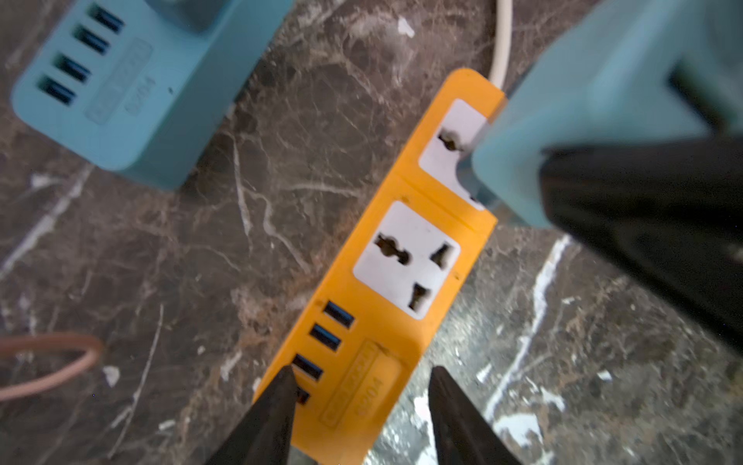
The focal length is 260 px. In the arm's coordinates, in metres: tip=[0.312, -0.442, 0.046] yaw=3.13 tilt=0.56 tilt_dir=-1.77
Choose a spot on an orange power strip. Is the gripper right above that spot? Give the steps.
Orange power strip: pixel (360, 338)
Going straight down, the gripper lands at: (361, 371)
Gap right in the picture ≈ 0.000 m
Gap up in the picture ≈ 0.012 m
Picture right, in the arm's axes = (cos(yaw), sin(yaw)) = (cos(3.13), sin(3.13)) = (-1.000, 0.012)
Picture up, in the arm's axes = (-sin(yaw), cos(yaw)) = (-0.012, -1.000)
Move = gap right × picture right + gap up × picture up = 0.000 × (-1.000, 0.012) + 0.012 × (-0.012, -1.000) = (0.000, -0.012) m
Target = tip + move = (0.312, -0.442) + (0.000, -0.012) = (0.312, -0.454) m
Length of the move = √(0.000² + (-0.012)²) = 0.012 m
Lined up (within 0.02 m)? 0.012 < 0.02, so yes
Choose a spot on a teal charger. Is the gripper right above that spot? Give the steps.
Teal charger: pixel (127, 88)
Going straight down, the gripper lands at: (361, 371)
Gap right in the picture ≈ -0.088 m
Gap up in the picture ≈ 0.101 m
Picture right, in the arm's axes = (cos(yaw), sin(yaw)) = (cos(3.13), sin(3.13)) = (-1.000, 0.012)
Picture up, in the arm's axes = (-sin(yaw), cos(yaw)) = (-0.012, -1.000)
Move = gap right × picture right + gap up × picture up = -0.088 × (-1.000, 0.012) + 0.101 × (-0.012, -1.000) = (0.087, -0.102) m
Target = tip + move = (0.312, -0.442) + (0.087, -0.102) = (0.399, -0.544) m
Length of the move = √(0.087² + (-0.102)²) = 0.134 m
Lined up (within 0.02 m)? 0.134 ≥ 0.02, so no
